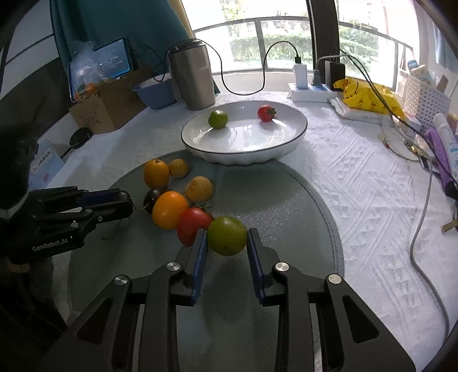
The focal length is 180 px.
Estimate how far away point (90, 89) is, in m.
0.327
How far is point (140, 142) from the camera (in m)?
0.321
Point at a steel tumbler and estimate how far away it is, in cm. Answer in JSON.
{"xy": [192, 76], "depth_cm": 31.8}
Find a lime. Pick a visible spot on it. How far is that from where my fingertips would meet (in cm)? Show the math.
Where the fingertips would meet: pixel (227, 235), depth ≈ 12.9 cm
Lime: pixel (218, 119), depth ≈ 26.0 cm
Ahead = object depth − fingertip depth = 26.0 − 12.9 = 13.1 cm
Right of the fingertips ≈ -1.3 cm
Down from the fingertips ≈ -14.1 cm
Straight-line distance = √(ahead² + right² + down²) = √(13.1² + (-1.3)² + (-14.1)²) = 19.3 cm
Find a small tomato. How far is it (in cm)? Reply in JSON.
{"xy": [266, 113], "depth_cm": 25.3}
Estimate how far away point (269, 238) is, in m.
0.140
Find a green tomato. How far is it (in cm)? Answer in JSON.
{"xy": [227, 239], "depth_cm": 11.1}
